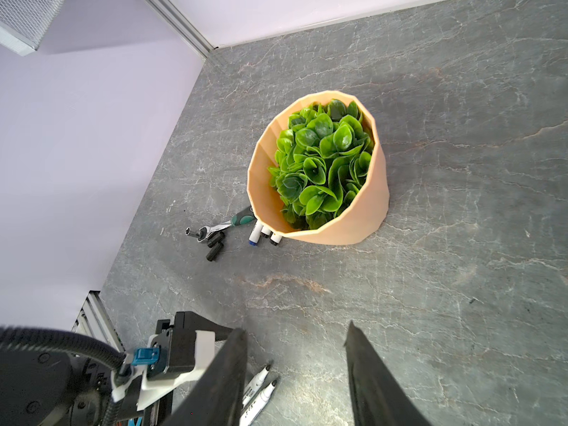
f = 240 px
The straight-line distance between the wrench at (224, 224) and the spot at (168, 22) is 577 mm.
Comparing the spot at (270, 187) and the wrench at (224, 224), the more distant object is the wrench at (224, 224).
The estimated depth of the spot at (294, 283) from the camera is 330 mm.
